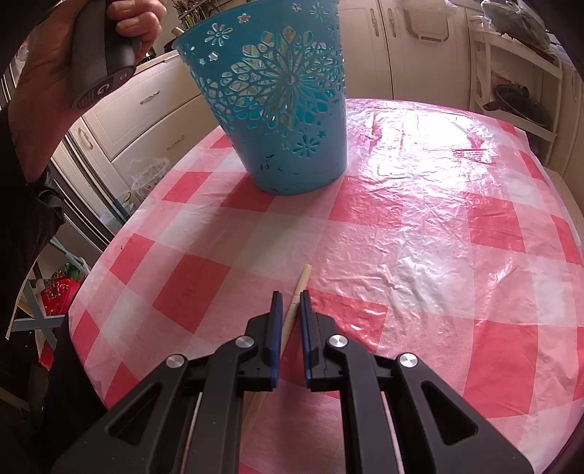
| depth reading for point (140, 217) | 24.1 centimeters |
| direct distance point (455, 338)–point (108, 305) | 28.3 centimeters |
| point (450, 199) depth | 14.5 centimeters |
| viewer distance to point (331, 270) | 13.8 centimeters |
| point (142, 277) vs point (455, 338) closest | point (455, 338) |
